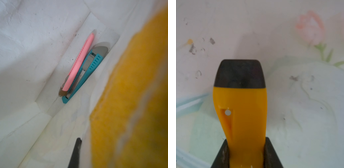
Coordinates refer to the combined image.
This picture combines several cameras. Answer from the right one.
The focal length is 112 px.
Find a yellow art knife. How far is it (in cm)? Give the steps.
Location: (242, 106)
Edge pixels: (220, 122), (266, 122)
Size in pixels = 266 - 220 = 46 px
Actual size ~ 3.0 cm
Depth = focal length * actual size / size in pixels = 112 * 3.0 / 46 = 7.3 cm
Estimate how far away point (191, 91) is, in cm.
10.9
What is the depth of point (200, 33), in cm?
10.3
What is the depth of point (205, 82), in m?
0.107
